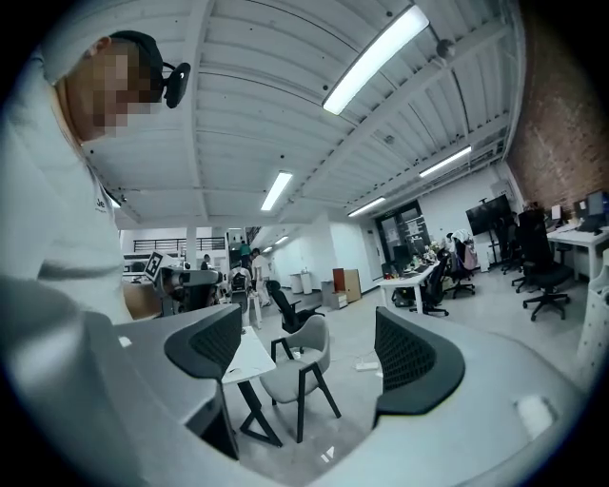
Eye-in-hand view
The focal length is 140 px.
How much distance separates the camera from point (297, 167)? Report lengths in m.
around 2.42 metres
Checking: how far is point (225, 129) from my camera right now? Report lengths in m.
around 1.41 metres
At what distance from the camera does the distant table at pixel (245, 360) appear? Report lengths in m.
around 0.56 metres
Check which of point (233, 124) and point (421, 250) is farther from the camera.
point (421, 250)
By what amount is point (343, 280) deeper than point (398, 270)? Report lengths in m.
around 1.80 metres
